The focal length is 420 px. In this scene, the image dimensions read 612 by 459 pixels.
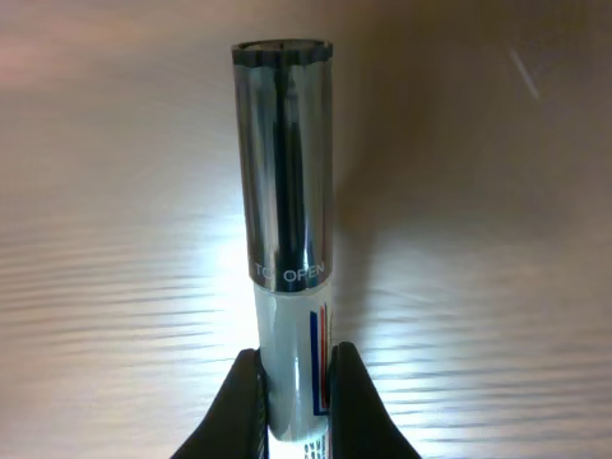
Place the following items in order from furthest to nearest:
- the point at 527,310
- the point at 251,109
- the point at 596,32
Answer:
the point at 527,310, the point at 596,32, the point at 251,109

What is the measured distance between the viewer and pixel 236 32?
0.356ft

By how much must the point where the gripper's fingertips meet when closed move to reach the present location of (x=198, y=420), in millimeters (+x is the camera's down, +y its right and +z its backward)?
(42, -40, -68)

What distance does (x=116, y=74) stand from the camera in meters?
0.12

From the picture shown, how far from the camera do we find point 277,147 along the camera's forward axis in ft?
0.21

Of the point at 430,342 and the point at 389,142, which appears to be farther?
the point at 430,342

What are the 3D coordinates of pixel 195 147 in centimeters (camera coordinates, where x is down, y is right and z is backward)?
(-2.5, -3.3, -12.2)

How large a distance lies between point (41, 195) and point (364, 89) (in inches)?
4.41

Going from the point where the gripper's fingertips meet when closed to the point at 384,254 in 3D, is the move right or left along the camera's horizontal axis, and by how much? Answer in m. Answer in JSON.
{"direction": "right", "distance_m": 0.027}

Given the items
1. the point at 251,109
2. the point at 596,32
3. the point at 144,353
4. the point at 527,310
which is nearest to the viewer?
the point at 251,109

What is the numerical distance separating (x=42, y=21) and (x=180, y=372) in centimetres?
12.5

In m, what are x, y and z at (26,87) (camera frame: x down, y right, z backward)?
(-0.044, -0.087, -0.124)

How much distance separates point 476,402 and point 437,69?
10.6 centimetres

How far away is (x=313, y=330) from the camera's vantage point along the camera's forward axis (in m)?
0.08

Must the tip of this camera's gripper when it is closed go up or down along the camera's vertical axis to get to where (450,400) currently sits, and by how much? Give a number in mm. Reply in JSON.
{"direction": "down", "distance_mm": 23}

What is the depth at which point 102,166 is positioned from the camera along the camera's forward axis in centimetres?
12.9

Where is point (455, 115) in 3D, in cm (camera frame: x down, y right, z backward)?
(-2.9, 3.9, -10.8)

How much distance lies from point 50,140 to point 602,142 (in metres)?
0.16

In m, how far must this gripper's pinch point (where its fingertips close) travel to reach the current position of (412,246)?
0.05

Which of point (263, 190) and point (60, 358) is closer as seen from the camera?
point (263, 190)

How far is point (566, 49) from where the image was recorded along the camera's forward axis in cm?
9.9

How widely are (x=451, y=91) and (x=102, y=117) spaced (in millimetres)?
101

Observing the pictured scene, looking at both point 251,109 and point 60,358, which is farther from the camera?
point 60,358

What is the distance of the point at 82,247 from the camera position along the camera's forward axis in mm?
142

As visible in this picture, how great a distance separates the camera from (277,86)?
6.2cm

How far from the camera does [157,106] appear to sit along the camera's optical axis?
0.12 metres

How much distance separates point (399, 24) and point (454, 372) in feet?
0.35
